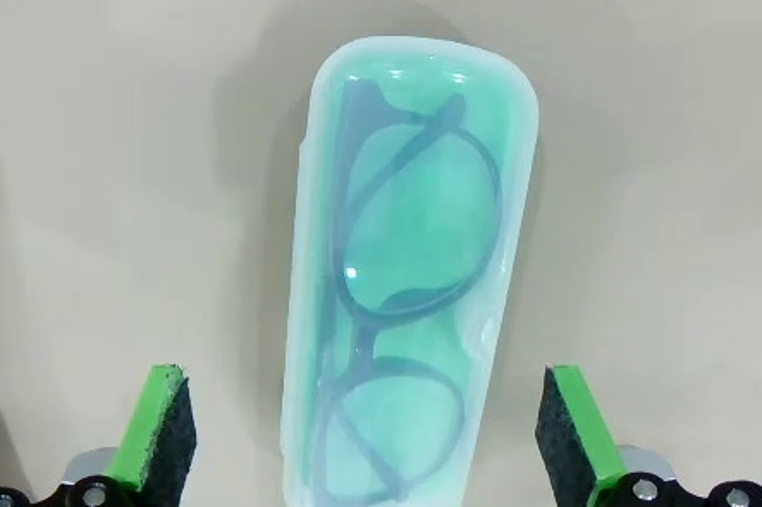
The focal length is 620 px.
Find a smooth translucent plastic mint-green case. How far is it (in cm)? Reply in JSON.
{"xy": [418, 146], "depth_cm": 16.4}
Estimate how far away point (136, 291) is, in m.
0.195
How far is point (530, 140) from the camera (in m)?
0.171
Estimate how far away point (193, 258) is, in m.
0.193
